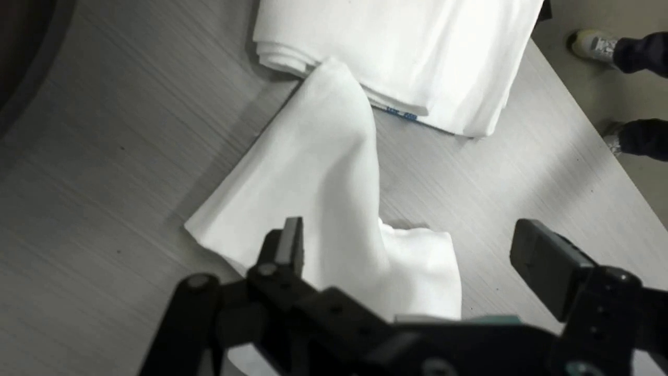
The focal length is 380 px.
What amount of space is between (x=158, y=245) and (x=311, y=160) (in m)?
0.11

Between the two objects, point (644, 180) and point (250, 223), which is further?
point (644, 180)

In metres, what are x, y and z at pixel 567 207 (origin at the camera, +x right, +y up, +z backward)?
(0.200, -0.015, -0.334)

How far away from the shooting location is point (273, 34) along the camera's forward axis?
0.753ft

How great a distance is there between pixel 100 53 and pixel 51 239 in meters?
0.11

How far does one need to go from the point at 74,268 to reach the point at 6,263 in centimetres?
3.3

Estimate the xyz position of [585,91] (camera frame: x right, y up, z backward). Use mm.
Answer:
(1023, 403, -1578)

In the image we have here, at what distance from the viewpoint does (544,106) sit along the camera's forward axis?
314mm

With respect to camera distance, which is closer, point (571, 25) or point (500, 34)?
point (500, 34)

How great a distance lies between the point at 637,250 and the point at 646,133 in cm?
127.1

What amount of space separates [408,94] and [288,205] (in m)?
0.11

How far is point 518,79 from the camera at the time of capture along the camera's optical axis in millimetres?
304

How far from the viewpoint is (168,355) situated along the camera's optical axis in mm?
81

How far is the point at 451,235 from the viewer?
0.989ft

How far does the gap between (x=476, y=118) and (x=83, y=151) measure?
10.08 inches

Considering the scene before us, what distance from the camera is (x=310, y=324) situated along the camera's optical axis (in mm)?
90

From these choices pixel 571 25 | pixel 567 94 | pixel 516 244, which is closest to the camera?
pixel 516 244

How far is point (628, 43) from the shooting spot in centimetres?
136.5

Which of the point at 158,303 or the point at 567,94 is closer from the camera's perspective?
the point at 158,303

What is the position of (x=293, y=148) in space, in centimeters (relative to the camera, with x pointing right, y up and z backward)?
(-2.8, 2.6, -24.4)

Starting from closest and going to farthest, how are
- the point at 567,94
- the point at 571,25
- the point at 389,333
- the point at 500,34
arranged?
the point at 389,333 → the point at 500,34 → the point at 567,94 → the point at 571,25

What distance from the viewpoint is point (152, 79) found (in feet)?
0.73

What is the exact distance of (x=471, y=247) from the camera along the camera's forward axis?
1.014 feet
